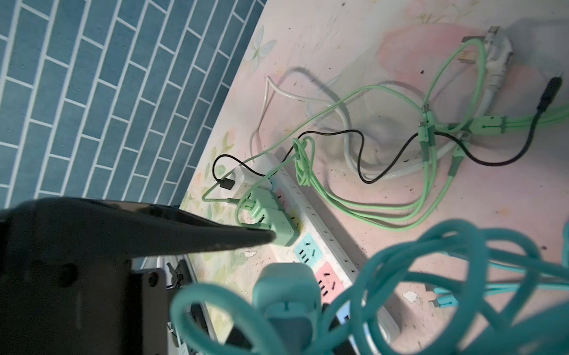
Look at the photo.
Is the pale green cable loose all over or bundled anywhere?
It's partly bundled, with green ties holding its loops together.
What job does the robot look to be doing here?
It seems to be handling plugs and cables around a power strip.
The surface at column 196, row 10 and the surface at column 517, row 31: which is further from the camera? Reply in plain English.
The surface at column 196, row 10, I'd say.
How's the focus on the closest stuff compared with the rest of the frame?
The teal cable up close is blurry, while things further back are sharper.
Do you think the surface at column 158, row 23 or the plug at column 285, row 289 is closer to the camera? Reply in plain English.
The plug at column 285, row 289 is closer to the camera.
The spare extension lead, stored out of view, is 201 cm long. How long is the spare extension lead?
201 cm
